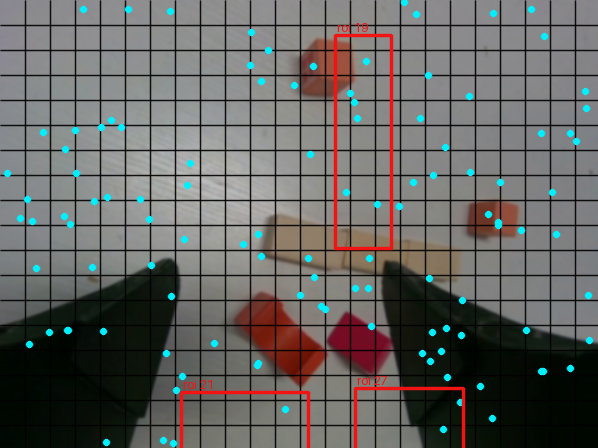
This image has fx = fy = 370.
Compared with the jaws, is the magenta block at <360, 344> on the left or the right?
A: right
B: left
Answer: A
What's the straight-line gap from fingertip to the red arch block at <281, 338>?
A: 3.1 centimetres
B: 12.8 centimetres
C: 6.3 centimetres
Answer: B
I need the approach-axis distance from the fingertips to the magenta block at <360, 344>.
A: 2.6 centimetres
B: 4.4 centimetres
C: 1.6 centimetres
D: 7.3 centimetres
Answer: A
